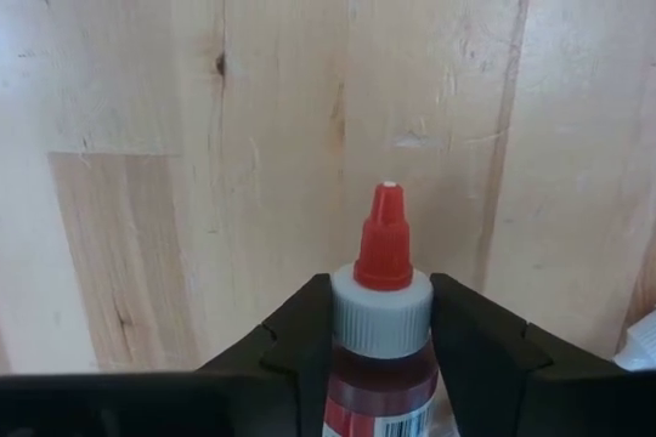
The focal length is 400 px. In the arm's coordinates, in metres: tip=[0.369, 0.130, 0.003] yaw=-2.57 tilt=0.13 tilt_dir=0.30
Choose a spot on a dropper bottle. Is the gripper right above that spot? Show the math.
Dropper bottle: pixel (383, 368)
Where the gripper would land: (381, 288)
Error right in the image ≈ 0.002 m
Error up in the image ≈ -0.012 m
Image right, in the arm's axes = (cos(yaw), sin(yaw)) = (cos(-2.57), sin(-2.57)) = (-0.841, -0.541)
Image up, in the arm's axes = (-sin(yaw), cos(yaw)) = (0.541, -0.841)
Move = error right × image right + error up × image up = 0.002 × (-0.841, -0.541) + (-0.012) × (0.541, -0.841) = (-0.008, 0.009) m
Target = tip + move = (0.369, 0.130) + (-0.008, 0.009) = (0.361, 0.139) m
Length of the move = √((-0.008)² + 0.009²) = 0.012 m
Lined up (within 0.02 m)? 0.012 < 0.02, so yes
